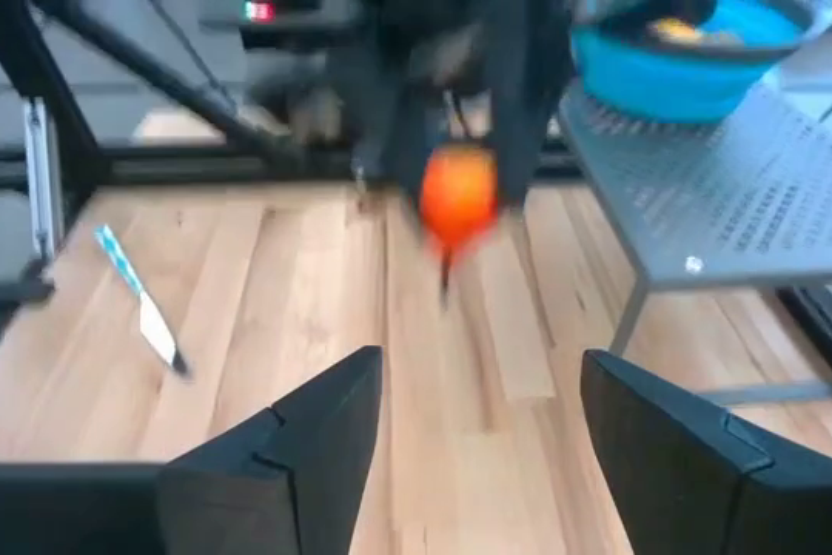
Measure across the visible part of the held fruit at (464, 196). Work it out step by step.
Real span: about 2.6 cm
Edge pixels: (421, 196), (496, 196)
Span in the image = 496 - 421 = 75 px
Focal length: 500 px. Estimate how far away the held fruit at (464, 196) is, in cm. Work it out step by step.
Distance from the camera = focal length * real span / span in the image = 500 * 2.6 / 75 = 17.3 cm
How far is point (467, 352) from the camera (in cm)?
43.3
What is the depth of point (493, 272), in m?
0.503
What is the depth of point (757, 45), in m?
0.332
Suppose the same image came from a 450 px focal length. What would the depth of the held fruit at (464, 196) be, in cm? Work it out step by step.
Distance from the camera = focal length * real span / span in the image = 450 * 2.6 / 75 = 15.6 cm
